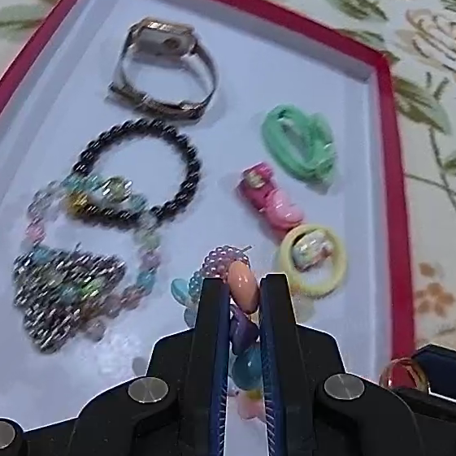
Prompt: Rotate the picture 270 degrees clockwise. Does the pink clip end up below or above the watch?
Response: above

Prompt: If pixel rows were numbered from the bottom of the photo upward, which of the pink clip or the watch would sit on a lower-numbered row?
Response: the pink clip

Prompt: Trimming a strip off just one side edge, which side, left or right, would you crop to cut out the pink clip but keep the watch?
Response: right

